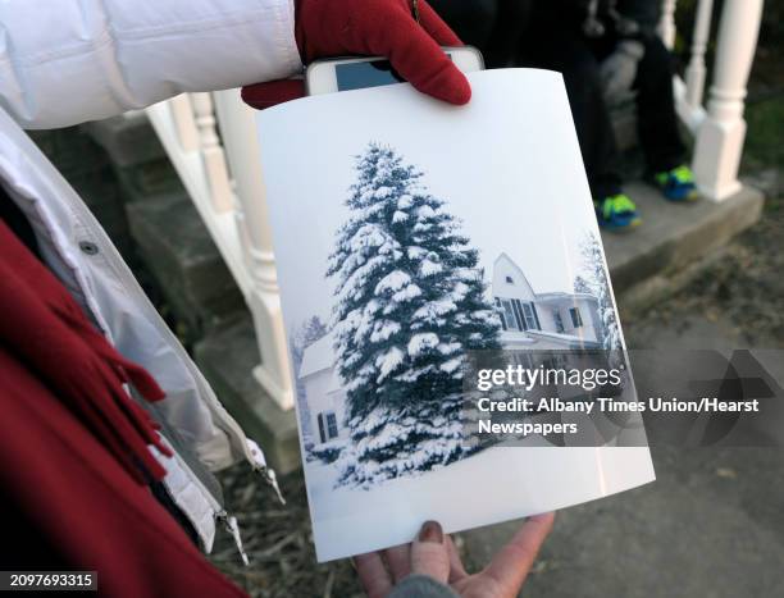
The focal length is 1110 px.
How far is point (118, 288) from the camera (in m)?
0.68
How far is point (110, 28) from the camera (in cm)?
70.0
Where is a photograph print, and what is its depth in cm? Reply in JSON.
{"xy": [429, 295], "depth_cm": 67.7}
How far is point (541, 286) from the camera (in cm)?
68.5
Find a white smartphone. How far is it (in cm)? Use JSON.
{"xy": [374, 71], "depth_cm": 71.0}
